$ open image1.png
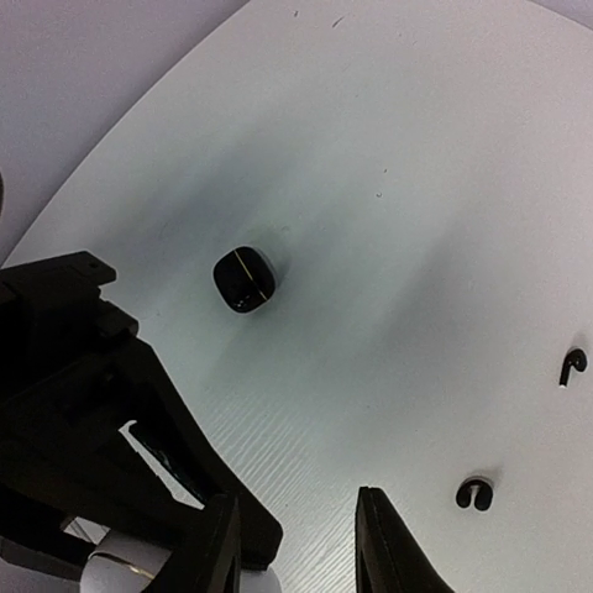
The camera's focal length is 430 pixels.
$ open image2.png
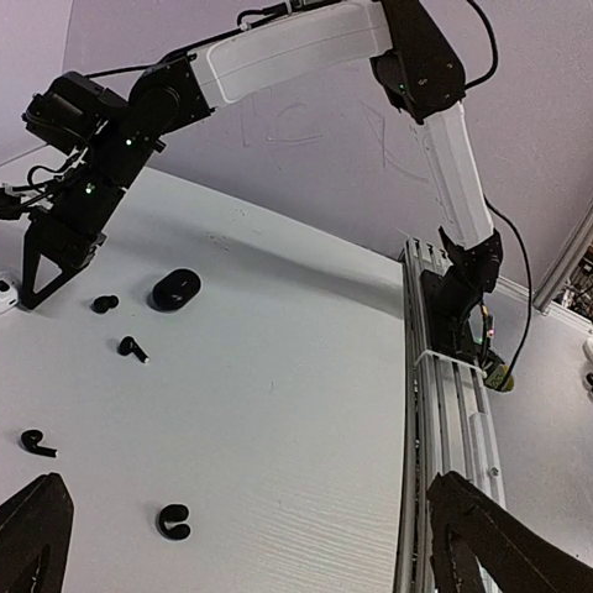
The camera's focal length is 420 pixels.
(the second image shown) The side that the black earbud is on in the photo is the left.
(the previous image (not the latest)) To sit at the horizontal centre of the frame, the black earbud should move left.
